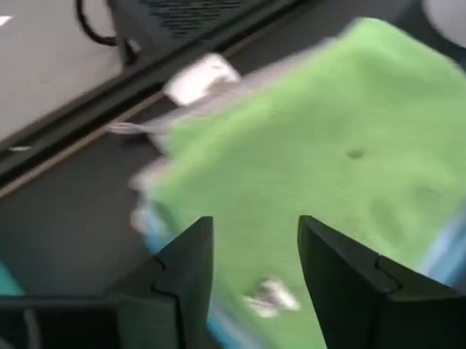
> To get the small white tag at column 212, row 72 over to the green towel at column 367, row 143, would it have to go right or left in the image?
right
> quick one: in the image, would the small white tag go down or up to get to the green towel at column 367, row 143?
down
